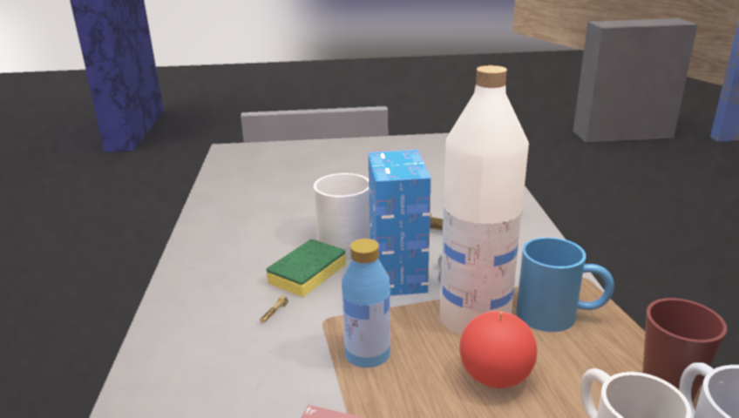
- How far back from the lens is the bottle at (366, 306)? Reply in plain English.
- Measured from the camera, the bottle at (366, 306) is 64.1 centimetres away.
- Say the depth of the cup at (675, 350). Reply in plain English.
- The cup at (675, 350) lies at roughly 57.3 centimetres from the camera.
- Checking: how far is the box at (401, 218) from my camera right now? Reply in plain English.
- Looking through the camera, the box at (401, 218) is about 75.4 centimetres away.
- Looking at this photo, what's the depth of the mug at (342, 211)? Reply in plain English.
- The camera is separated from the mug at (342, 211) by 85.5 centimetres.
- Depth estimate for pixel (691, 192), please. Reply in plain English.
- In this image, the depth of pixel (691, 192) is roughly 255.1 centimetres.
